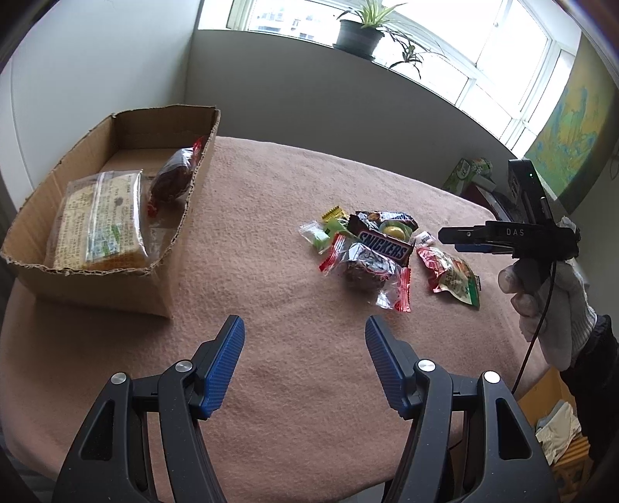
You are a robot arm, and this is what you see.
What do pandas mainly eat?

Bamboo.

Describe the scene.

A table covered with a pinkish-brown cloth holds a pile of wrapped snacks and an open cardboard box with more packets inside. A gloved hand on the right holds a dark device with a cable. Behind the table are a grey wall, a bright window and a potted plant on the ledge.

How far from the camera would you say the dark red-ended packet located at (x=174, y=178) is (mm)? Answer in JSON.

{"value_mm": 181}

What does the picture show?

It shows a gripper facing a cloth-covered table with wrapped snacks, an open cardboard box and a gloved hand holding a dark device.

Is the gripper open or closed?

The gripper is open.

